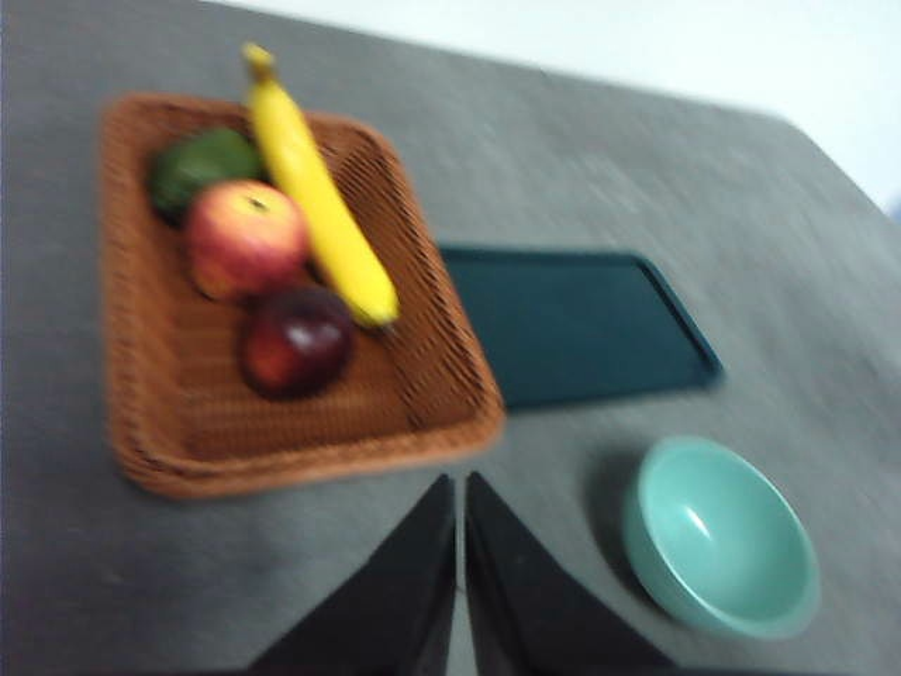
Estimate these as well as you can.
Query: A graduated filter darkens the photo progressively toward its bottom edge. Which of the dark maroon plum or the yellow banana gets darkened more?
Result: The dark maroon plum.
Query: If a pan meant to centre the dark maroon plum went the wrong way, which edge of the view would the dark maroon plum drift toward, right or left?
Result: Left.
